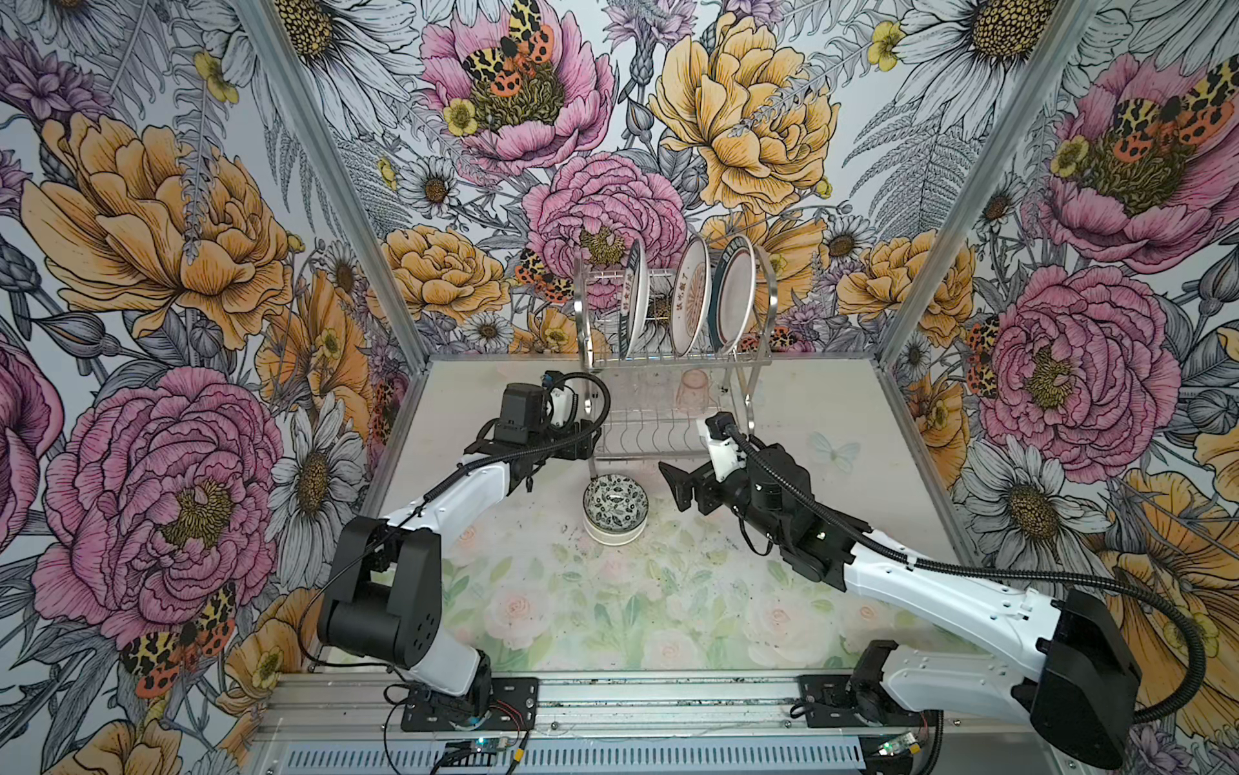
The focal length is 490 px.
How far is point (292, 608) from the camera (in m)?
0.811
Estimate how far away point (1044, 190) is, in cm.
81.2
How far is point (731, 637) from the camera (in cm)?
82.0
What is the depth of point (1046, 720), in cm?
44.2
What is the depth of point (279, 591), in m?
0.782
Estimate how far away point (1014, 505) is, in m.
0.870
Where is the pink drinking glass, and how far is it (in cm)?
(690, 390), 103.1 cm
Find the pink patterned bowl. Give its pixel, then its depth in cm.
(614, 502), 92.4 cm
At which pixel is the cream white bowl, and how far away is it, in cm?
(626, 537), 86.1 cm
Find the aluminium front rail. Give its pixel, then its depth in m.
(572, 702), 0.766 m
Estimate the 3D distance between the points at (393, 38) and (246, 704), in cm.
103.4
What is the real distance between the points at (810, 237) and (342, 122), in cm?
91.6
